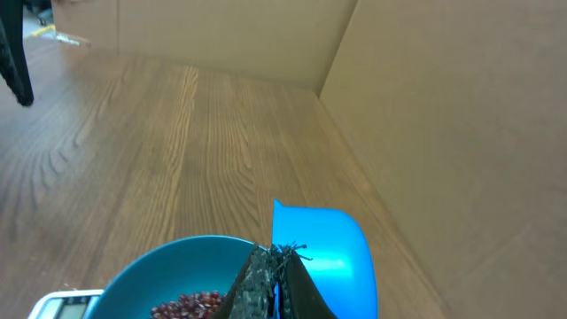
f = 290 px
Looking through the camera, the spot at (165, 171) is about 46.5 cm away.
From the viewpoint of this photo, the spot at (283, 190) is 50.4 cm away.
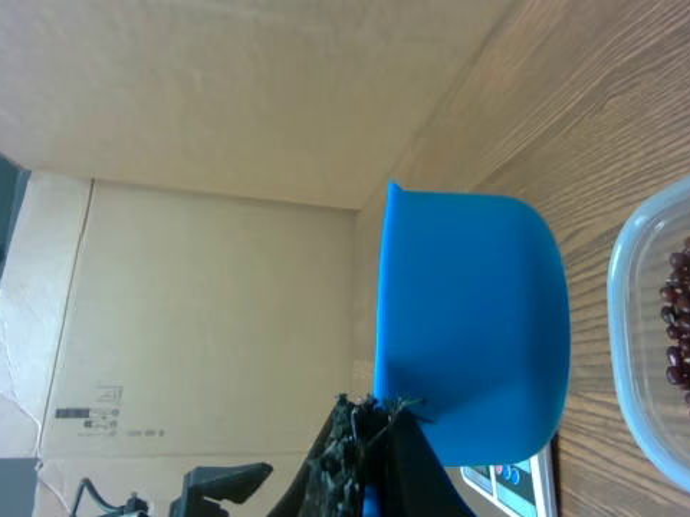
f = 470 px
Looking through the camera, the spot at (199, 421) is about 114.3 cm away.
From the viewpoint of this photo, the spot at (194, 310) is 114.8 cm away.
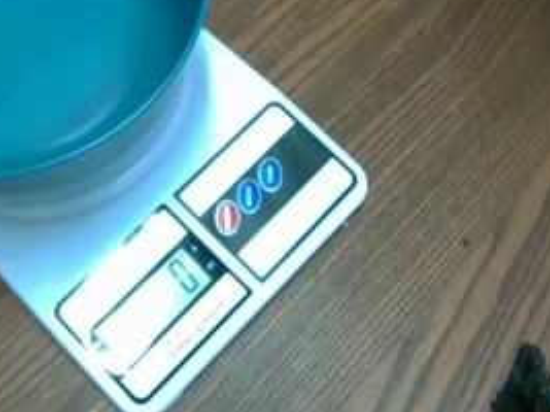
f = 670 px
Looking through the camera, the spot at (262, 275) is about 30.0 cm away.
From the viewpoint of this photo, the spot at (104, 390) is 27.7 cm away.
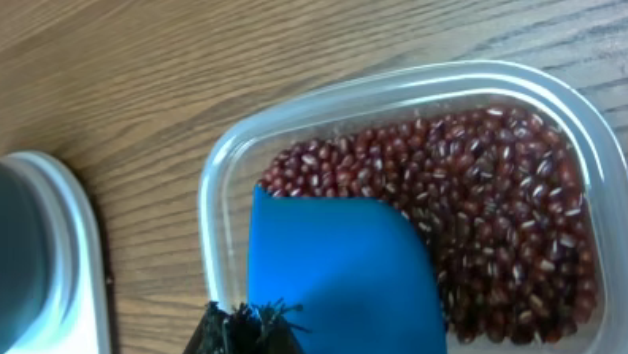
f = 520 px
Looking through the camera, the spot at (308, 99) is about 19.7 cm away.
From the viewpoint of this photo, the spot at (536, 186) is 19.4 cm away.
